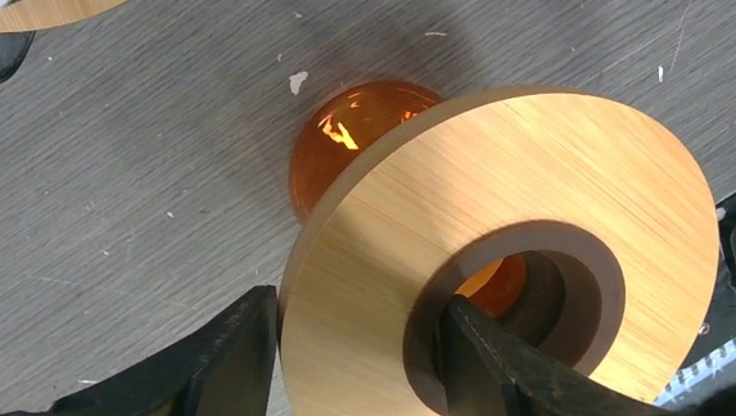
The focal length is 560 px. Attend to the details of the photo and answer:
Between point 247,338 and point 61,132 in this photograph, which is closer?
point 247,338

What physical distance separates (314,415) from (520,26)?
7.89 inches

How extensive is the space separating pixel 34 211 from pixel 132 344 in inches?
3.13

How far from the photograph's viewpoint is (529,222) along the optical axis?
0.128 metres

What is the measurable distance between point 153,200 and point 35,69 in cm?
6.8

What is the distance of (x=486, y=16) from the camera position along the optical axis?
0.253 meters

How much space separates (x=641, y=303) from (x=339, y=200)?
0.089 m

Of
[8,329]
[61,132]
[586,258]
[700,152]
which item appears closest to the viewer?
[586,258]

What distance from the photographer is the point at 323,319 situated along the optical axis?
0.125 meters

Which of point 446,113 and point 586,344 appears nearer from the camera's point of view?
point 446,113

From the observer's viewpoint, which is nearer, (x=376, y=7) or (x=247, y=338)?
(x=247, y=338)

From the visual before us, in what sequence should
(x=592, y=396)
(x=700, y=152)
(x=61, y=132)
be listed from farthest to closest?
(x=700, y=152) > (x=61, y=132) > (x=592, y=396)

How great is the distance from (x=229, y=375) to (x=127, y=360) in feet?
0.675

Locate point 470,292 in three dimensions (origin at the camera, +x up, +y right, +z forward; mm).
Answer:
(-24, 29, 157)

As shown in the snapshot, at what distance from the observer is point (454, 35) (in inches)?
9.94

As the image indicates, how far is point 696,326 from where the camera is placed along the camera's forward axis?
156 mm

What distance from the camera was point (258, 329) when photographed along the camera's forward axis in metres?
0.125

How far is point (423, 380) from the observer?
0.454 ft

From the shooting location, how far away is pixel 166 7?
22.0cm

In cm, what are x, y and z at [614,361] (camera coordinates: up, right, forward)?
(-4.3, 6.9, 15.3)

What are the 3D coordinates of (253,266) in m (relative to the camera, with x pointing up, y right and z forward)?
(-0.029, -0.056, 0.271)

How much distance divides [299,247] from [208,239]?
148 mm

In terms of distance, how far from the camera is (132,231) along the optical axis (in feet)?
0.819
